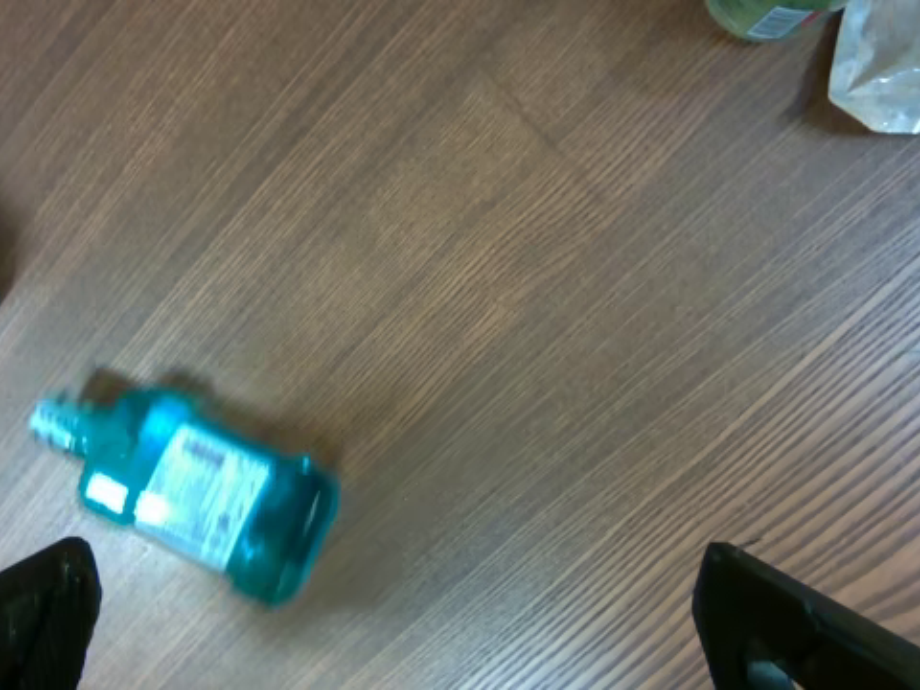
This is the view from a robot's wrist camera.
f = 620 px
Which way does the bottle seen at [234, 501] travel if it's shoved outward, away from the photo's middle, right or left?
left
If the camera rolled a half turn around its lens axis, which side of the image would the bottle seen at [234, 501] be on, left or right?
right
